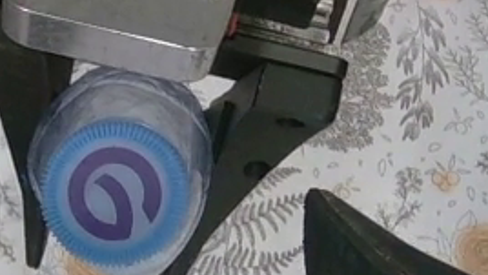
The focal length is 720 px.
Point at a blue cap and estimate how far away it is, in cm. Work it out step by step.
Pixel: (115, 190)
Endpoints: (42, 193), (188, 193)
Apparent span = 188 - 42 = 146 px
True span ≈ 3.0 cm
Distance = focal length * true span / apparent span = 720 * 3.0 / 146 = 14.8 cm
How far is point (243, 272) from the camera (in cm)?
43.3
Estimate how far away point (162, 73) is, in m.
0.135
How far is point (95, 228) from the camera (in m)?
0.147
